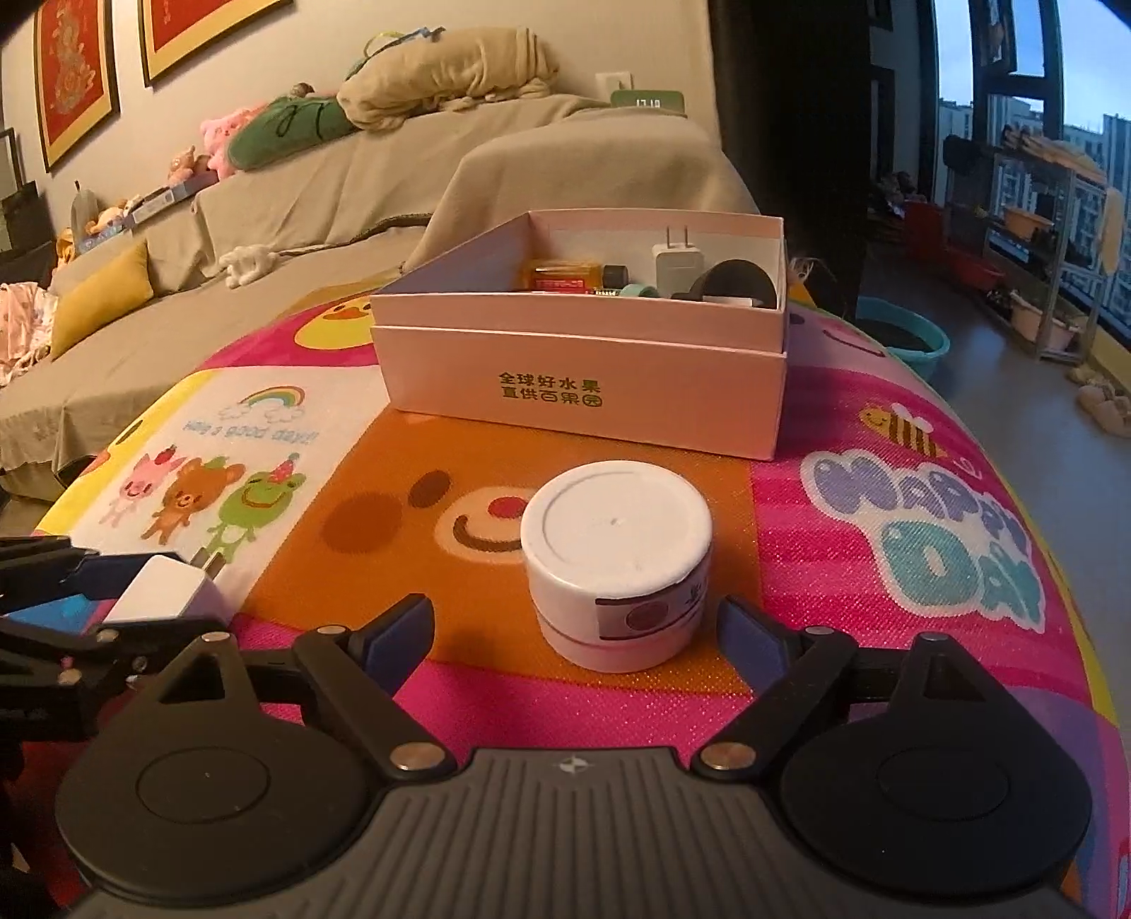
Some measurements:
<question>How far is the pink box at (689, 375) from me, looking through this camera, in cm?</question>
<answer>Maybe 20.6 cm.</answer>
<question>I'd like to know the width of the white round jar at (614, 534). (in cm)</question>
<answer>It measures about 4.9 cm.</answer>
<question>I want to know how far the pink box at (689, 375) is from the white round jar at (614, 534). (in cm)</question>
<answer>About 9.3 cm.</answer>
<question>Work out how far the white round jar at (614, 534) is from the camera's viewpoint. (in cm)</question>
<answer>I'd estimate 14.2 cm.</answer>
